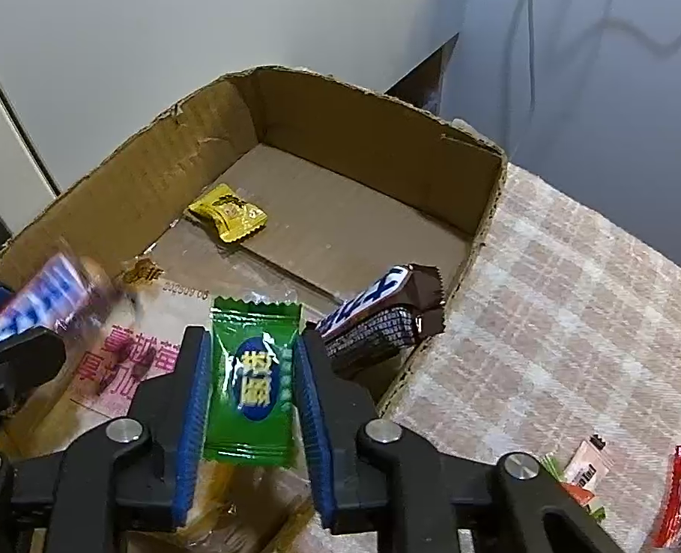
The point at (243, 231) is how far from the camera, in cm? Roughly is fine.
24 centimetres

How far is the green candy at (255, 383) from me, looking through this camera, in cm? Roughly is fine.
12 centimetres

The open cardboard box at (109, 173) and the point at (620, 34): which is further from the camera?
the point at (620, 34)

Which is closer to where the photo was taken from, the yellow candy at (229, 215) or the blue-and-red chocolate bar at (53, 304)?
the blue-and-red chocolate bar

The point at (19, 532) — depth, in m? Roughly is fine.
0.06 metres

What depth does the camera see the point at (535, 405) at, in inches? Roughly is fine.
8 inches

